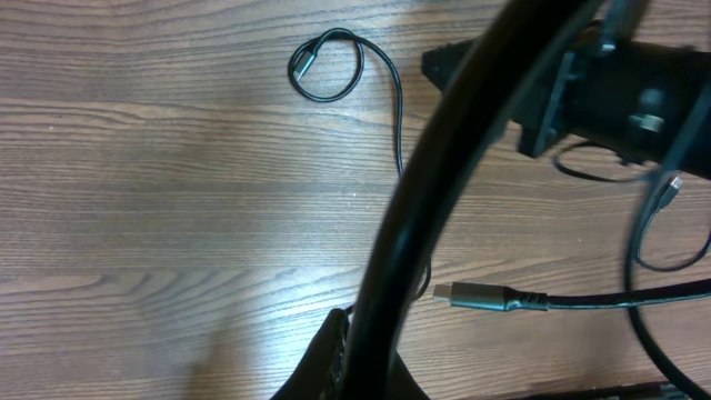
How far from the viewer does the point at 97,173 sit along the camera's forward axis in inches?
12.69

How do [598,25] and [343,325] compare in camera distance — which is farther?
[598,25]

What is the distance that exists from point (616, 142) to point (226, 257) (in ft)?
1.093

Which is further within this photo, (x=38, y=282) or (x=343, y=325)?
(x=38, y=282)

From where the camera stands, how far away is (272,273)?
37.6 cm

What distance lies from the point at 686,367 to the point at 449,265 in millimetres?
434

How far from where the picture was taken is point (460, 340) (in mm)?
443

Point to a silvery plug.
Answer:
(478, 297)

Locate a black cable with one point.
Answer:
(400, 122)

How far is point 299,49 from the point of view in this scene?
0.326 meters

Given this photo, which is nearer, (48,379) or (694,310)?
(48,379)

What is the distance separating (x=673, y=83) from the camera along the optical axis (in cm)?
17.3

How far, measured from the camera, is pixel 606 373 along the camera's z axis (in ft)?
1.653

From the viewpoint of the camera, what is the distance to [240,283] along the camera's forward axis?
0.373 metres

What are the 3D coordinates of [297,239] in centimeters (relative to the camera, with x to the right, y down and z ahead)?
(-6.1, 4.0, 37.2)

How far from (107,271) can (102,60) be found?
0.635 ft

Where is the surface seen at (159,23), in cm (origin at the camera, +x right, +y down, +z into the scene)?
(-16.7, -14.9, 30.2)

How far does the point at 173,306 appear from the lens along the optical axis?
366 millimetres

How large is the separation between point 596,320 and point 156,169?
556 millimetres
